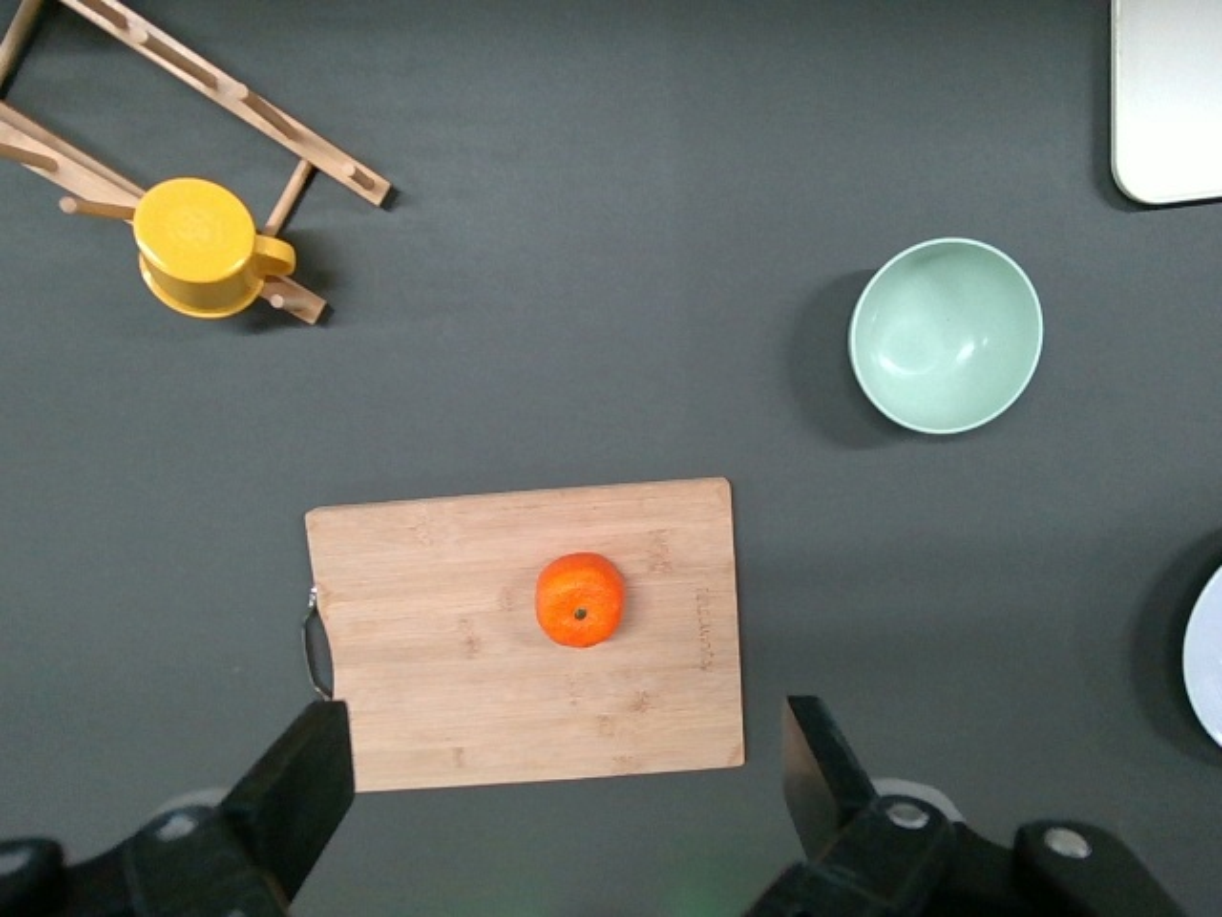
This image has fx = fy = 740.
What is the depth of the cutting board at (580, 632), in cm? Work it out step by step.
Physical size: about 32.5 cm
Edges: (330, 650), (736, 621)
Size in pixels = sqrt((736 - 330)^2 + (650 - 621)^2) = 407 px
Depth = focal length * physical size / size in pixels = 740 * 32.5 / 407 = 59.1 cm
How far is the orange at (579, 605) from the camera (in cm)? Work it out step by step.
Physical size: about 6.8 cm
Edges: (579, 553), (579, 646)
Size in pixels = 646 - 553 = 93 px
Depth = focal length * physical size / size in pixels = 740 * 6.8 / 93 = 54.1 cm
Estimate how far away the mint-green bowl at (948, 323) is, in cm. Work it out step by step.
Physical size: about 13.5 cm
Edges: (946, 239), (946, 432)
Size in pixels = 432 - 239 = 193 px
Depth = focal length * physical size / size in pixels = 740 * 13.5 / 193 = 51.8 cm
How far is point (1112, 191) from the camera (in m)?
0.547
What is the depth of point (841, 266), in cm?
55.7
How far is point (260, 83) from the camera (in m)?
0.539
